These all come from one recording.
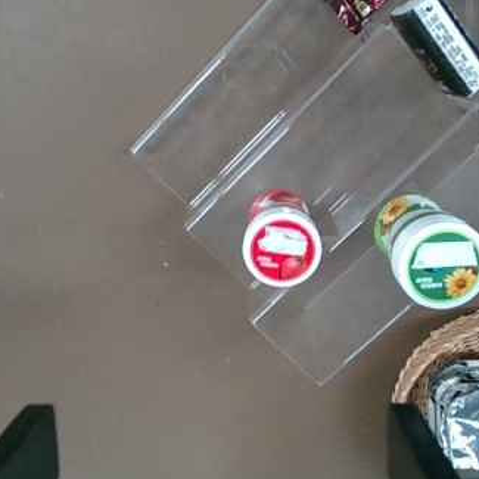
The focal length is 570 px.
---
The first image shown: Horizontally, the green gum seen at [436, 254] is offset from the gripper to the right.
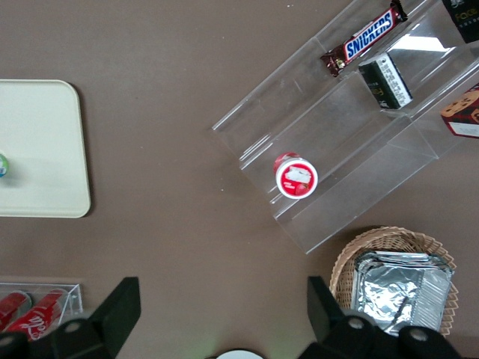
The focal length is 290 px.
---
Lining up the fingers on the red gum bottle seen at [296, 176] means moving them 3.1 inches to the right and 1.1 inches up.
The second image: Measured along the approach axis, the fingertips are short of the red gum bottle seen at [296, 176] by 9.2 inches.
